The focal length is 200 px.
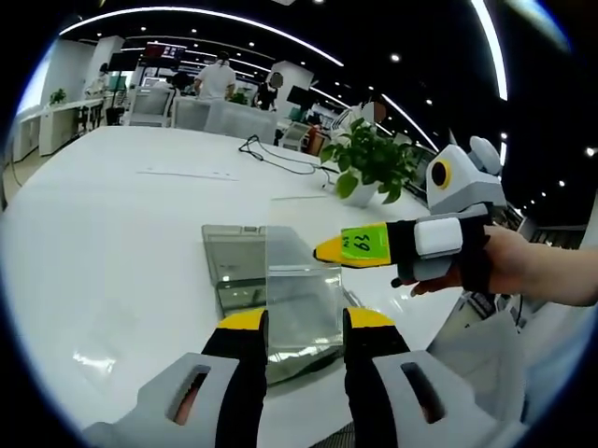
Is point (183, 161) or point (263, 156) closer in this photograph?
point (183, 161)

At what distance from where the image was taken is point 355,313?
9.5 centimetres

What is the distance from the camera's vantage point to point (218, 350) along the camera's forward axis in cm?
6.1

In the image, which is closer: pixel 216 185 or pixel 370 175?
pixel 216 185

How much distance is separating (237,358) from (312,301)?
0.241 feet

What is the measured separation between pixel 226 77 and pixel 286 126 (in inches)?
53.57

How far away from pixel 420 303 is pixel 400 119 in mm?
5467

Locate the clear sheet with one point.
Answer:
(299, 239)

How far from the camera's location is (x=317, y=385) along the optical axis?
161mm

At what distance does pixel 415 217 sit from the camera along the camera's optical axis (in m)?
1.029

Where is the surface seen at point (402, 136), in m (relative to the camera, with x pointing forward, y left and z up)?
(4.535, -2.677, 2.359)

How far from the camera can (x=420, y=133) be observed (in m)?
4.341

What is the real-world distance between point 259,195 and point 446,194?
0.426 m

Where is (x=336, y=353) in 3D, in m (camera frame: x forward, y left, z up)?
(0.163, -0.033, -0.129)

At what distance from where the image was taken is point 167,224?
275 mm

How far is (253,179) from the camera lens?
562mm

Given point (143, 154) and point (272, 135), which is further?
point (272, 135)

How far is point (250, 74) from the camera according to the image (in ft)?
14.044
